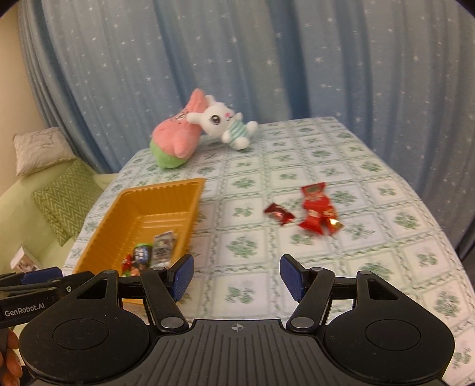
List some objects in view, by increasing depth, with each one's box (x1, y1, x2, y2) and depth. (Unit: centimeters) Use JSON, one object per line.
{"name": "red snack packet", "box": [299, 209, 324, 235], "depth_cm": 33.7}
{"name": "red snack packet", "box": [322, 205, 343, 235], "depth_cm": 33.7}
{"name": "red snack packet", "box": [122, 254, 132, 276], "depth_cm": 34.5}
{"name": "dark blue can", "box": [132, 243, 153, 270], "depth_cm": 36.0}
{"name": "red snack packet", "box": [301, 182, 326, 201], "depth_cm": 37.9}
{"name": "red snack packet", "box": [264, 203, 295, 225], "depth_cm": 38.3}
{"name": "yellow plastic bin", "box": [75, 178, 205, 274], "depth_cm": 47.7}
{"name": "pink strawberry plush toy", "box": [150, 88, 209, 168], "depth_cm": 54.4}
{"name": "white bunny plush toy", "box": [186, 95, 258, 150], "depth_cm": 56.2}
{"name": "green patterned pillow", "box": [32, 160, 102, 246], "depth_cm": 97.1}

